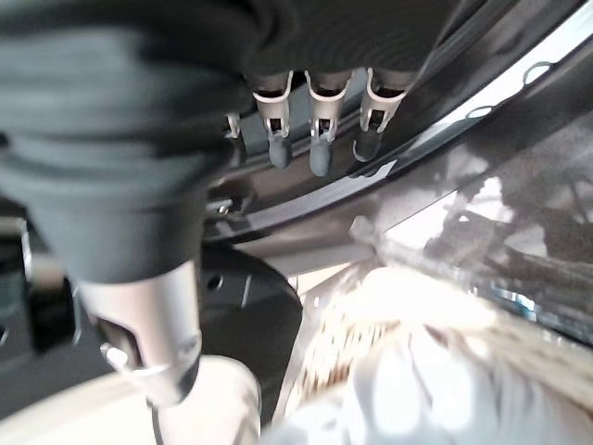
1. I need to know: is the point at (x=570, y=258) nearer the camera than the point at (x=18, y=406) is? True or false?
False
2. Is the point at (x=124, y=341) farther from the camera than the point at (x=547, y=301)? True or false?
False
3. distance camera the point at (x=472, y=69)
That's 18 centimeters.
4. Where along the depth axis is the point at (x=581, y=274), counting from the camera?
Somewhere near 20 centimeters.
